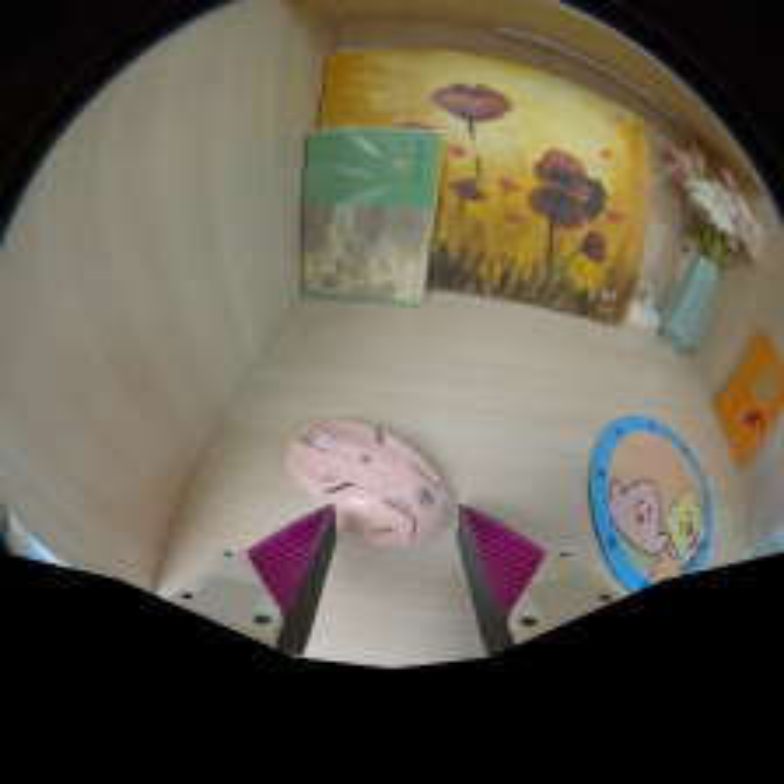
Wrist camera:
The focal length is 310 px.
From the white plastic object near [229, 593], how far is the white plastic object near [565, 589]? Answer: ~0.107 meters
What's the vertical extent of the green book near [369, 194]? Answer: ~0.221 meters
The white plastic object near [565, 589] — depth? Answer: ~0.070 meters
